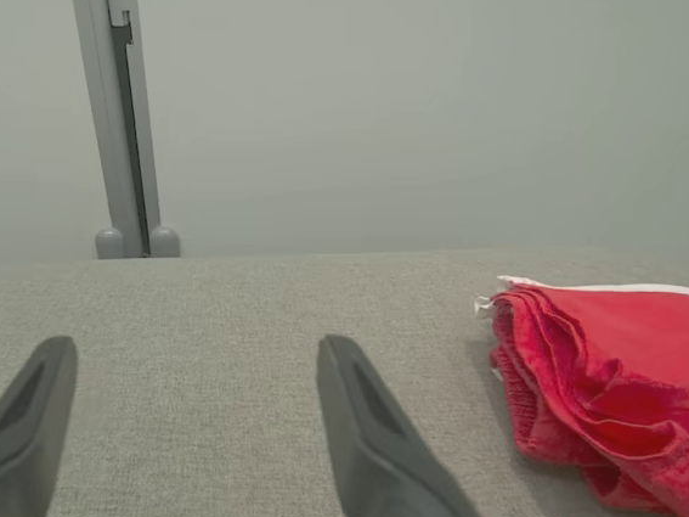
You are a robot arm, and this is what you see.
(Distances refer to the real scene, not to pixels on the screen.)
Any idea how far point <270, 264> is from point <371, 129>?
33.9 cm or so.
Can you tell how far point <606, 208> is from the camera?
I'd estimate 83.5 cm.
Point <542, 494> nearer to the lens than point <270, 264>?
yes
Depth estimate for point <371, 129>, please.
Roughly 74.1 cm from the viewpoint.
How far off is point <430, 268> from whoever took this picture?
45.9 cm or so.
